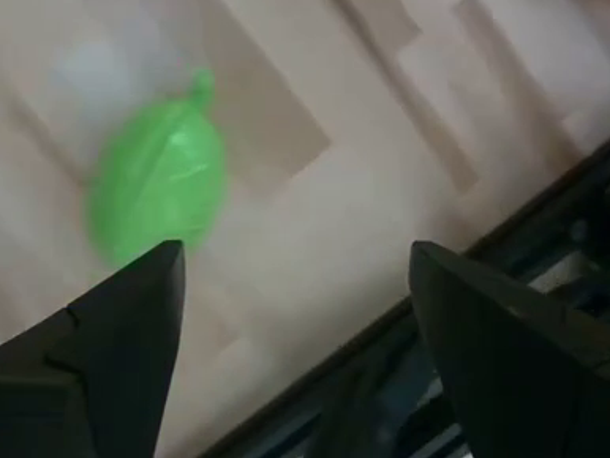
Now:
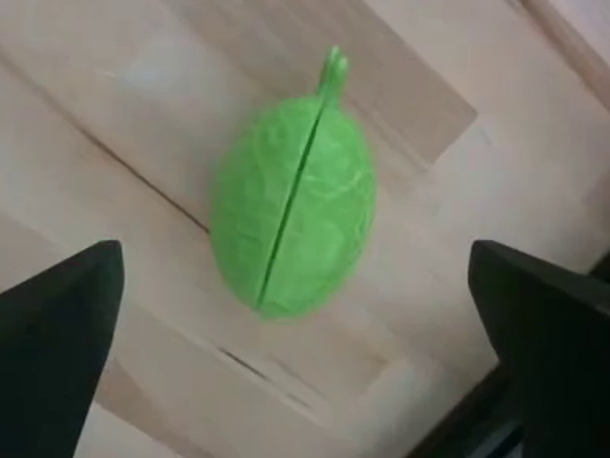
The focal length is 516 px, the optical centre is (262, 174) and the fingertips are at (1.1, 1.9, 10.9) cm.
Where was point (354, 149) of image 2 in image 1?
[204, 147]
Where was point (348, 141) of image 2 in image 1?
[200, 140]
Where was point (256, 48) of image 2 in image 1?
[161, 61]
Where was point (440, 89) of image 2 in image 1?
[304, 118]
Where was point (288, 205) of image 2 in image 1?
[140, 180]
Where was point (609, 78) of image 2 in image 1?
[442, 133]
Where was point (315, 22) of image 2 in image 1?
[209, 47]
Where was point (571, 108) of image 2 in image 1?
[409, 152]
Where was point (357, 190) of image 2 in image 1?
[198, 179]
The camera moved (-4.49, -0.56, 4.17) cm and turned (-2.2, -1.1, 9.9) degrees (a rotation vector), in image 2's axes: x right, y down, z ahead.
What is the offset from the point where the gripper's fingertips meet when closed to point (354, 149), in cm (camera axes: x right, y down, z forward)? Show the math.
Same point in image 1: (204, 147)
Lens distortion: small
Without the rotation = (204, 147) rotated by (2.2, 1.1, -9.9) degrees = (208, 137)
Shift in x = 208 - 354 = -146 px
Pixels from centre = 208 - 262 = -54 px
Depth = (focal length * move right - pixels from centre * move ahead) / shift = (516 * (-4.49) - (-54) * 4.17) / (-146) = (-2316.84 - (-225.18)) / (-146) = -2091.66 / (-146) = 14.3 cm
Right of the camera = (x - centre x) * depth / focal length = (354 - 262) * 14.3 / 516 = 2.5 cm
Down from the camera = (y - centre y) * depth / focal length = (149 - 174) * 14.3 / 516 = -0.7 cm
Offset = (right, down, depth) - fingertips = (2.5, -0.7, 14.3) - (1.1, 1.9, 10.9) = (1.4, -2.6, 3.4) cm
Would the fingertips close on that exact spot? no
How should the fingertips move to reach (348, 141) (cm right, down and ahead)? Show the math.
Same point in image 1: (200, 140)
Lens distortion: small
Without the rotation = (200, 140) rotated by (2.2, 1.1, -9.9) degrees = (203, 131)
Shift in x = 203 - 348 = -145 px
Pixels from centre = 203 - 262 = -59 px
Depth = (focal length * move right - pixels from centre * move ahead) / shift = (516 * (-4.49) - (-59) * 4.17) / (-145) = (-2316.84 - (-246.03)) / (-145) = -2070.81 / (-145) = 14.3 cm
Right of the camera = (x - centre x) * depth / focal length = (348 - 262) * 14.3 / 516 = 2.4 cm
Down from the camera = (y - centre y) * depth / focal length = (141 - 174) * 14.3 / 516 = -0.9 cm
Offset = (right, down, depth) - fingertips = (2.4, -0.9, 14.3) - (1.1, 1.9, 10.9) = (1.3, -2.8, 3.4) cm
Would the fingertips close on that exact spot? no
